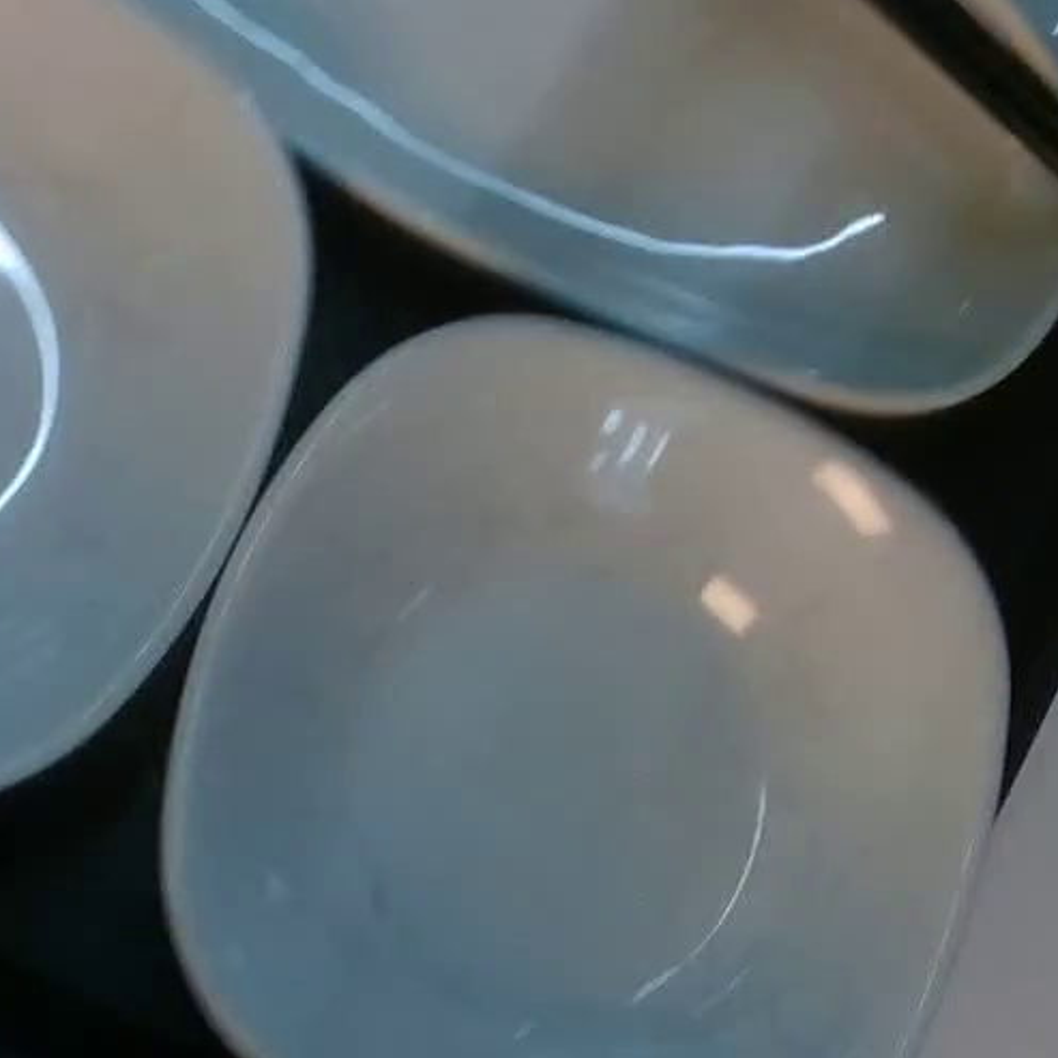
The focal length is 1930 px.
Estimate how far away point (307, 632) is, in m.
0.292
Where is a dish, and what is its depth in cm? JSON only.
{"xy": [595, 711], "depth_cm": 31.2}
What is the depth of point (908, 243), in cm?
33.5
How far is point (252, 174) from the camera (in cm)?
28.7
